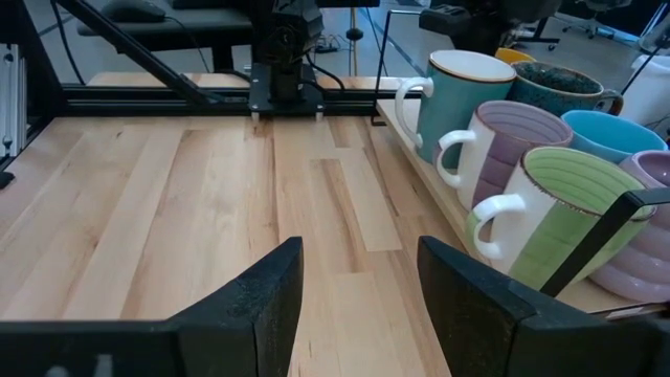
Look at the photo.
> the move, not forward, that aims the claw at the lilac mug at pixel (633,275)? Round it.
Right 0.23 m / down 0.10 m
> Teleop check: in the wrist view, should I jog up or down to line up with the blue-patterned white mug at pixel (468,80), and how far? Round it.
Up 0.04 m
> Sideways adjustment for the blue-patterned white mug at pixel (468,80)? Round it.
Right 0.13 m
> if the hand moves 0.33 m straight ahead, does it still fall short of the lilac mug at pixel (633,275)
No
> How far does the arm still need to advance before the fingertips are even with the blue-patterned white mug at pixel (468,80)? Round it.
0.27 m
